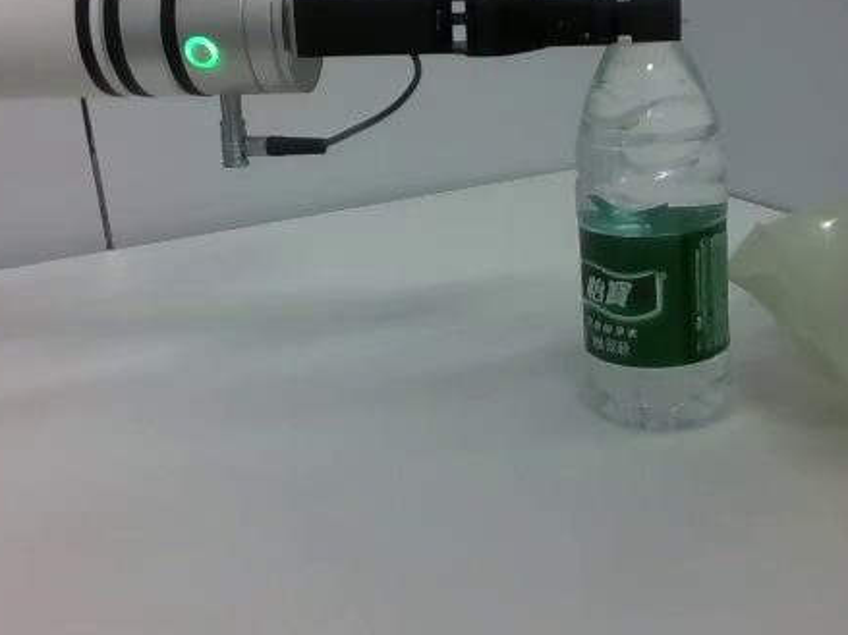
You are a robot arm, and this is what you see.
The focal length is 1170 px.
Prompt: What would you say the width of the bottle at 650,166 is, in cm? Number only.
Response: 5.6

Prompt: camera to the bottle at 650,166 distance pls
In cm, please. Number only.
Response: 43.9

